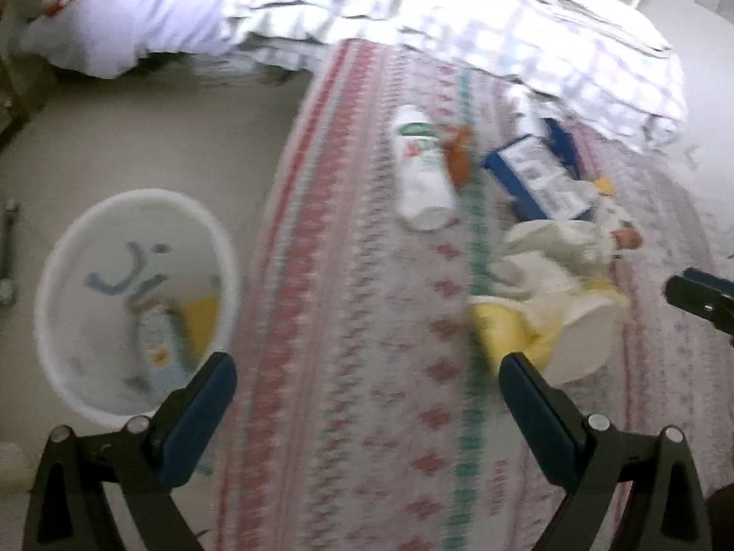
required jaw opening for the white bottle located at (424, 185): 34 millimetres.
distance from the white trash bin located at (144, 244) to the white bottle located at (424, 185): 262 millimetres.
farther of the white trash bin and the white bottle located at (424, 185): The white trash bin.
